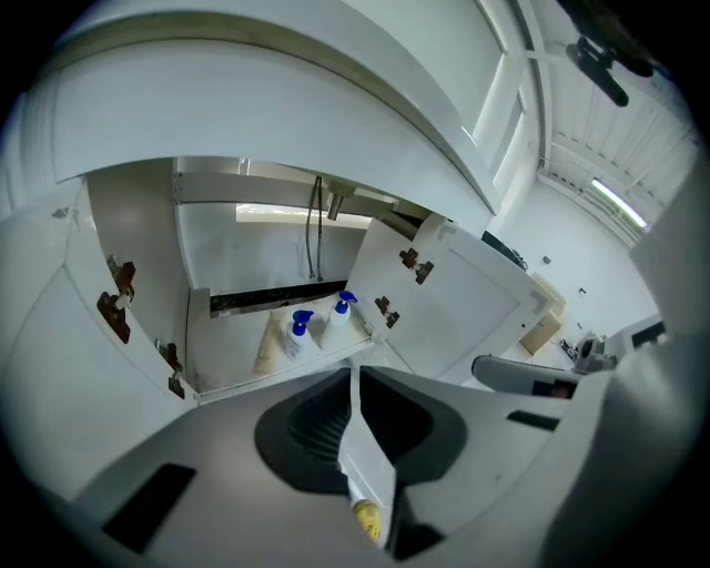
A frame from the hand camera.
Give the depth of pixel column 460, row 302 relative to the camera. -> 340 mm
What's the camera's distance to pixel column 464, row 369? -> 341 mm
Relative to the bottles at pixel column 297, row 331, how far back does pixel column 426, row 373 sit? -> 73 mm
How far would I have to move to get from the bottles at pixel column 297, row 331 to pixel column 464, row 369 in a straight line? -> 406 mm
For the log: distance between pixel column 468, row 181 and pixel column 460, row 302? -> 265 mm
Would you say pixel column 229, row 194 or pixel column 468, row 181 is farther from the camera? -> Pixel column 229, row 194
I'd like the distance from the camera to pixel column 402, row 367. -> 488 mm
